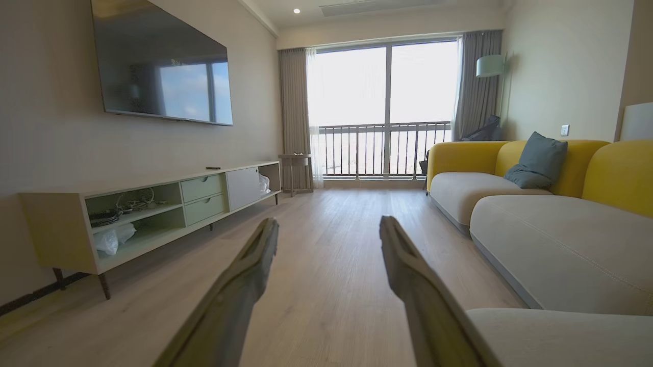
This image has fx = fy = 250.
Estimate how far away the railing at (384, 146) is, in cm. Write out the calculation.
True size ~ 74.6 cm
Endpoints: (384, 124), (386, 176)
Apparent size = sqrt((386 - 384)**2 + (176 - 124)**2) = 52 px
Depth = focal length * true size / apparent size = 250 * 74.6 / 52 = 358.7 cm
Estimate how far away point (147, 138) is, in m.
1.630
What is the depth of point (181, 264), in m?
1.475
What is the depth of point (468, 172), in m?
2.453
